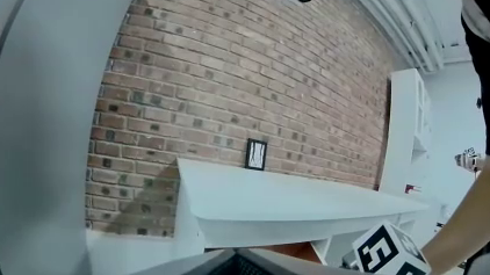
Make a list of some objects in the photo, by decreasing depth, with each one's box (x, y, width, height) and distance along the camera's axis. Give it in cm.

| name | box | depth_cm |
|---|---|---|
| black picture frame | [244, 138, 24, 33] | 86.5 |
| white cabinet | [174, 159, 253, 102] | 24.3 |

